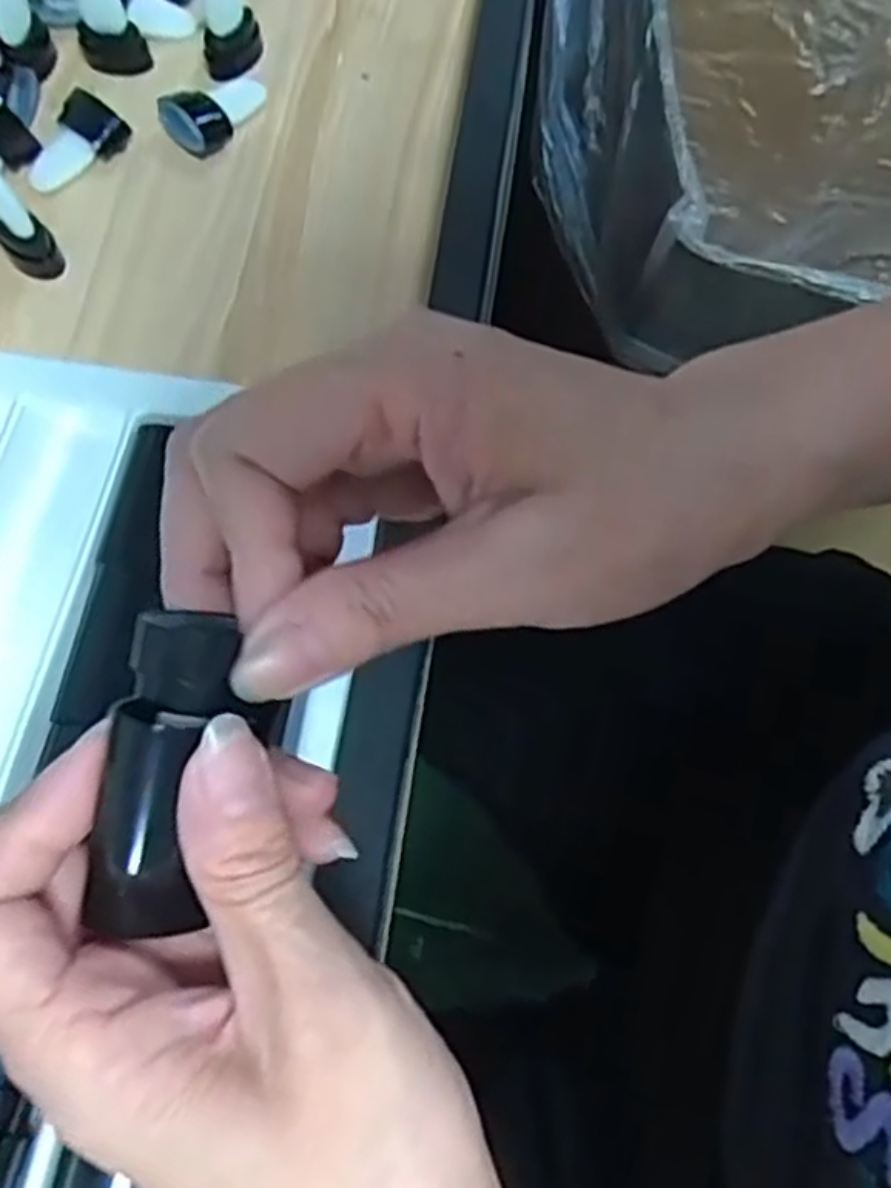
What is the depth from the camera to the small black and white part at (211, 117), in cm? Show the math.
Edge pixels: (158, 118), (266, 93)
Physical size across the line of sight ≈ 5.2 cm
Size in the image = sqrt((266 - 158)^2 + (118 - 93)^2) = 111 px
Focal length ≈ 940 px
Distance = focal length * physical size / size in the image = 940 * 5.2 / 111 = 44.0 cm
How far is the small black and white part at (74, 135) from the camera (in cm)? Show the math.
Edge pixels: (93, 94), (42, 193)
Physical size across the line of sight ≈ 5.1 cm
Size in the image = sqrt((93 - 42)^2 + (193 - 94)^2) = 111 px
Distance = focal length * physical size / size in the image = 940 * 5.1 / 111 = 43.2 cm
